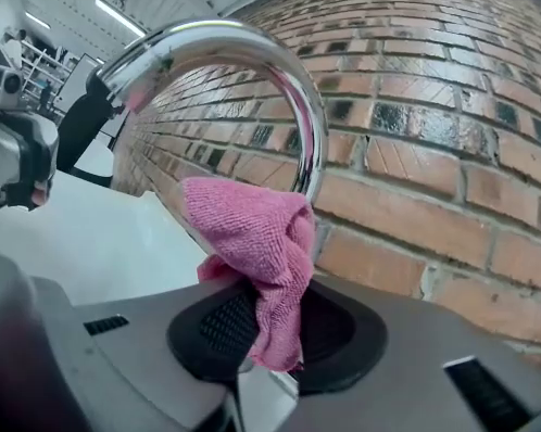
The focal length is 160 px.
What is the distance between the camera and the pink cloth at pixel <254, 239> in m? Reply in plain English.

It's 0.074 metres away.

Check which of the chrome faucet at pixel <265, 56> and the spot at pixel <189, 92> is farther from the camera. Reply in plain English.

The farther one is the spot at pixel <189, 92>.

I want to know how far the spot at pixel <214, 88> is from the camera. Answer in m. Reply in plain English.

Estimated at 0.415 metres.

What depth would a depth sensor at the camera report for the spot at pixel <174, 199> in m? Reply in plain English.

Maybe 0.389 metres.

I'd like the distance from the camera to the spot at pixel <265, 156>. Answer in m. Reply in plain English.

Looks like 0.253 metres.

